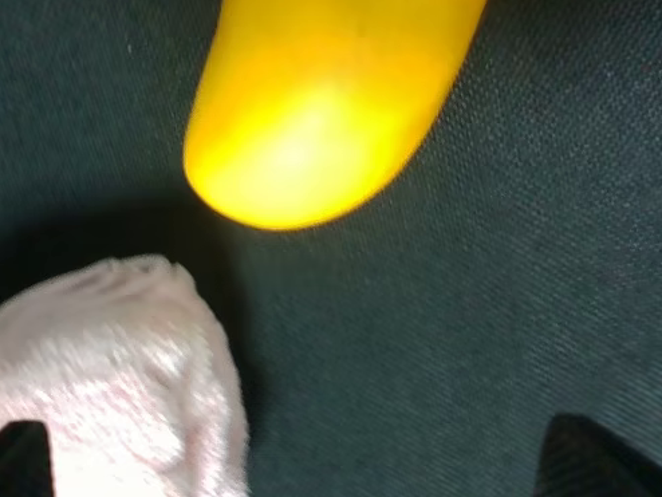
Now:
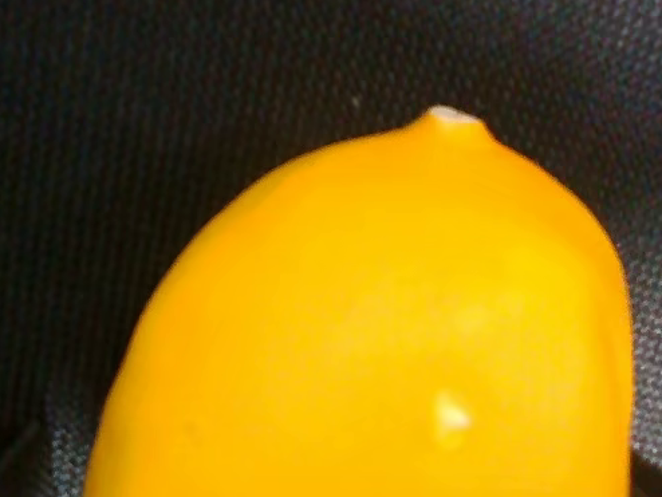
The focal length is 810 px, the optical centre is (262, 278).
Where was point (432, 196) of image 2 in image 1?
out of view
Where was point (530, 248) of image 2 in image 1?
out of view
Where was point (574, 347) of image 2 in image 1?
out of view
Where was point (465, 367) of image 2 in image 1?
out of view
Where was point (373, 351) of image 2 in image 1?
out of view
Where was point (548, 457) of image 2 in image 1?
out of view
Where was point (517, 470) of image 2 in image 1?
out of view
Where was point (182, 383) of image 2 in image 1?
out of view
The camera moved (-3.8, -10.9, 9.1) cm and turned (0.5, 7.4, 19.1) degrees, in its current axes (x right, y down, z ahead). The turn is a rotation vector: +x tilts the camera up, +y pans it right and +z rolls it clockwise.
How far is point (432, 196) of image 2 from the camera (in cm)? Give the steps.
In image 1: out of view, so can't triangulate
Depth by eye ≈ 8.0 cm
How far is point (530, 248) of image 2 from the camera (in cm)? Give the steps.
In image 1: out of view, so can't triangulate
Depth by eye ≈ 7.9 cm
